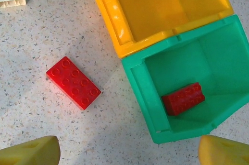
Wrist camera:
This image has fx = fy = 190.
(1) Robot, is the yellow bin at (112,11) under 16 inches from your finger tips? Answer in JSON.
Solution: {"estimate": true}
